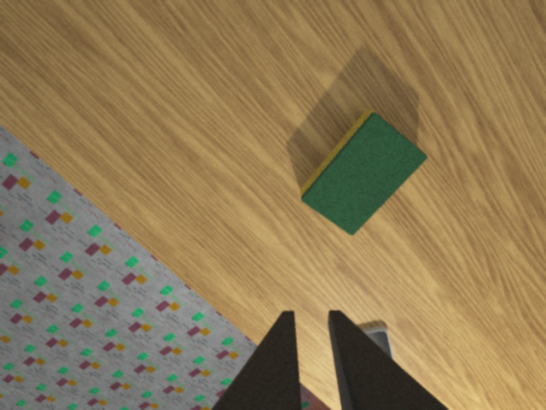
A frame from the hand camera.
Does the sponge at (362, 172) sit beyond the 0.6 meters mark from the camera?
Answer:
no
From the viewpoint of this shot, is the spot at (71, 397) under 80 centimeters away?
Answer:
no
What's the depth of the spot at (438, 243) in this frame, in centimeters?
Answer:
37.7 centimeters
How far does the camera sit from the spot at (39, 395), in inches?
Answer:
71.5 inches
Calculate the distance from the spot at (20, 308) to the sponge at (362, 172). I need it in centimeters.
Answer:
185.7 centimeters
